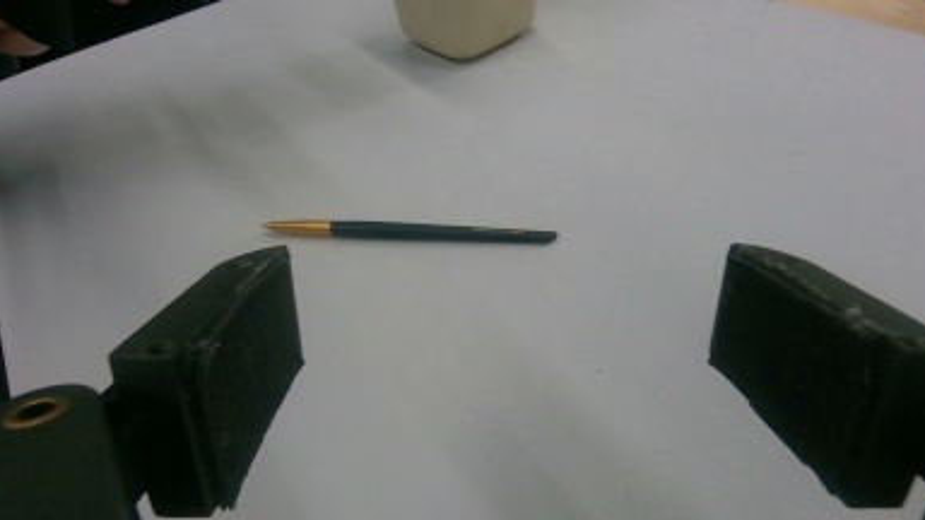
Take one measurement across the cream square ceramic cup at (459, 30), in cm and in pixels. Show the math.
Real span ≈ 8.6 cm
Edge pixels: (403, 30), (523, 30)
Span in pixels = 523 - 403 = 120 px
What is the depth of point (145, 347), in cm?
6.8
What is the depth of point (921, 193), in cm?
22.5
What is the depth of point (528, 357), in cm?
19.9
